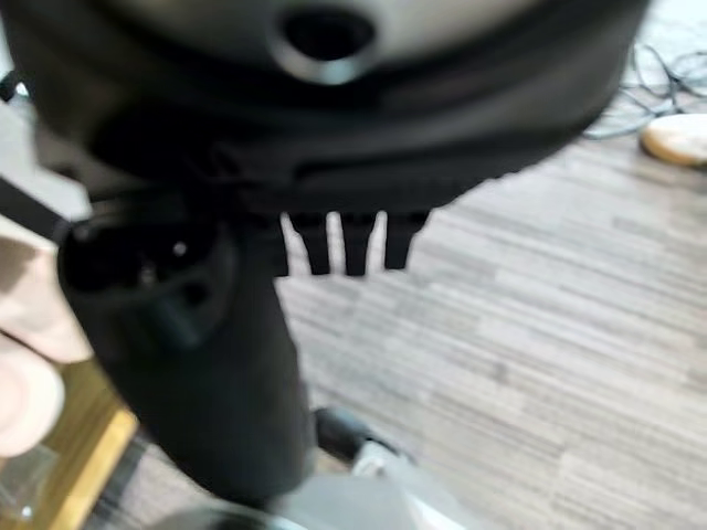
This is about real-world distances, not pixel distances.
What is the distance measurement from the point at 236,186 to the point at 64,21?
0.03 m

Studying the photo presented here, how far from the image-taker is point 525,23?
0.129 feet

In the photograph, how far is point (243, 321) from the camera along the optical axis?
6.6 cm

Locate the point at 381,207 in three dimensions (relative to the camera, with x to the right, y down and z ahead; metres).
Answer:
(0.006, -0.013, 0.065)

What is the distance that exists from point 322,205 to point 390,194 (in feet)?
0.04

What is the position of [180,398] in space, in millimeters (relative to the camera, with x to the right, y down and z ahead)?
(-34, 24, 66)

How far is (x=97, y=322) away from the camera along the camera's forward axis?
0.179 feet

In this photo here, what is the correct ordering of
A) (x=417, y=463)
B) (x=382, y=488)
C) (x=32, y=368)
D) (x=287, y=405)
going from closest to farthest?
(x=287, y=405) → (x=382, y=488) → (x=32, y=368) → (x=417, y=463)

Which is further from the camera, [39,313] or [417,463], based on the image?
[417,463]

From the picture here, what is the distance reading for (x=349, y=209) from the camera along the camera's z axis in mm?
65

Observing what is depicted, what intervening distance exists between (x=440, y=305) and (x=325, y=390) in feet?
0.78

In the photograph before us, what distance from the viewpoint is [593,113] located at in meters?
0.05

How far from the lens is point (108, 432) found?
1.333 ft

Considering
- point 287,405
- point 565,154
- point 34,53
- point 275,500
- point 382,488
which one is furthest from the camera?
point 565,154

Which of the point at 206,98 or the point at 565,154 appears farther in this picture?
the point at 565,154

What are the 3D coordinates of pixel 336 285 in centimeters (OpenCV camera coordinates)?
(-3.0, 1.6, 60.3)

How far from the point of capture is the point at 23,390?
0.28 metres

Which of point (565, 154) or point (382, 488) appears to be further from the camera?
point (565, 154)

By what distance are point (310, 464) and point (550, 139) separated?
11.1cm

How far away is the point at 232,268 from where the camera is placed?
63 mm

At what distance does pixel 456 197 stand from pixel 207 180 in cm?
4.4

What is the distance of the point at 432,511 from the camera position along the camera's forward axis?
217 mm

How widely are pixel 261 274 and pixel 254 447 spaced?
44mm
